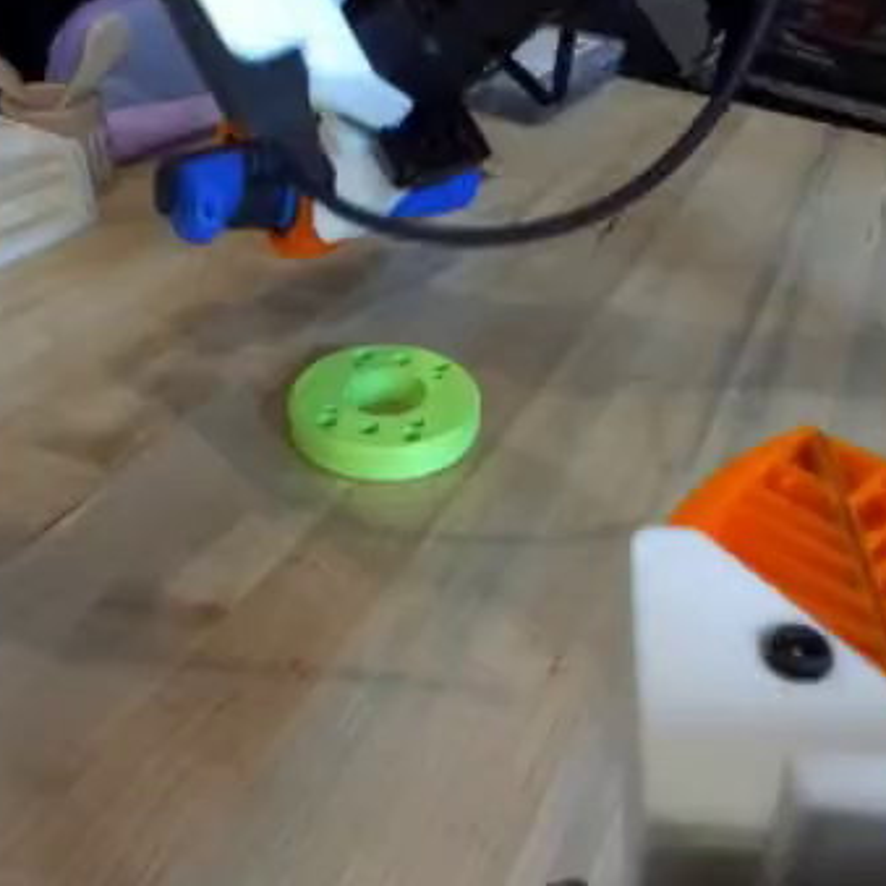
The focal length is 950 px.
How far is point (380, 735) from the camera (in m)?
0.323
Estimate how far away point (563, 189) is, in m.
0.715
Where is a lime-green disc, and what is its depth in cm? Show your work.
Position in the image: (388, 403)
Edge pixels: (288, 412), (479, 412)
Apparent size = 479 - 288 = 191 px
True size ≈ 8.6 cm
Depth = focal length · true size / apparent size = 950 · 8.6 / 191 = 42.8 cm
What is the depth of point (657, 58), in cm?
188.3
